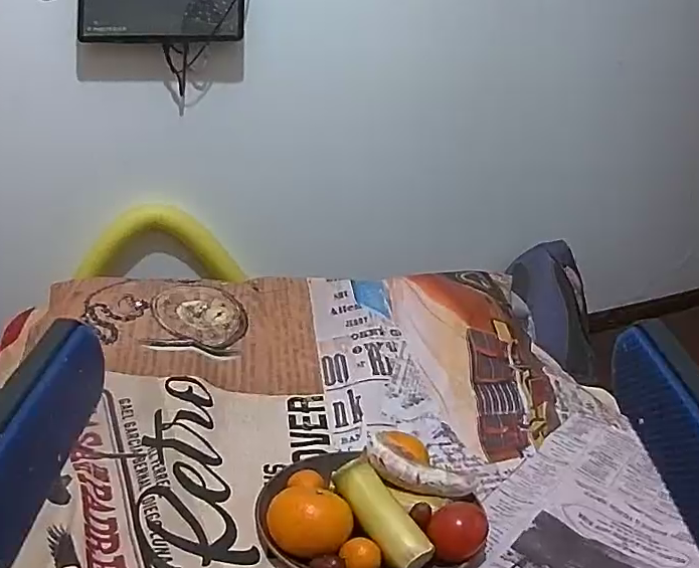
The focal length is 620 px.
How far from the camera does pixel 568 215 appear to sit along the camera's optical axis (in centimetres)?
185.8

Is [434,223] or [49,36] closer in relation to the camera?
[49,36]

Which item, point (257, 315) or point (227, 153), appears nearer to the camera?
point (257, 315)

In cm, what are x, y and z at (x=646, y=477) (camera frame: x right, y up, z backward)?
(29.4, -21.1, -56.2)

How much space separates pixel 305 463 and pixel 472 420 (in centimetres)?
19.8

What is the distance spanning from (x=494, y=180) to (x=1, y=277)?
1.387 m

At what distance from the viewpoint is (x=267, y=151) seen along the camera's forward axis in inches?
59.77

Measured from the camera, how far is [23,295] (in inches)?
57.97

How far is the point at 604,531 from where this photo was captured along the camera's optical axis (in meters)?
0.500

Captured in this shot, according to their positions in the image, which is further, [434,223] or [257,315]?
[434,223]

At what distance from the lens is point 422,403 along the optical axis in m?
0.693

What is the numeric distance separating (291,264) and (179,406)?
1022 millimetres

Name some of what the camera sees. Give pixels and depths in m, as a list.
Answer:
- yellow foam arch (159, 234): 1.499 m

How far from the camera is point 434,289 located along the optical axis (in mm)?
899

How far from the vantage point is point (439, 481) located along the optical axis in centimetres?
51.0

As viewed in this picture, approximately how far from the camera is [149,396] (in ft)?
2.155

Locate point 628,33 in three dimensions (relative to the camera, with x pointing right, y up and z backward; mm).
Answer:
(884, 751, -1688)

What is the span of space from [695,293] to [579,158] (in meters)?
0.900
